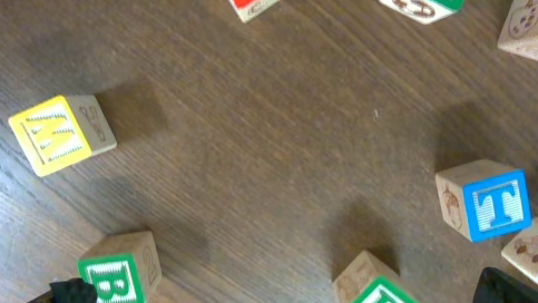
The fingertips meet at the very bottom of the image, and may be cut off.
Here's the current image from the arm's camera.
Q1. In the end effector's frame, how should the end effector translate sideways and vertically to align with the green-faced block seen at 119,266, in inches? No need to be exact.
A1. left 3 and down 2

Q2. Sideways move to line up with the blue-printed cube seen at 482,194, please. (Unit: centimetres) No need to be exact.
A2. right 10

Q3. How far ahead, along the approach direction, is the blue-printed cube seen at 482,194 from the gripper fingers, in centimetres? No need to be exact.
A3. 8

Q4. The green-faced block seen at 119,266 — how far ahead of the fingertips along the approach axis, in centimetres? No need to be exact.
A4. 7

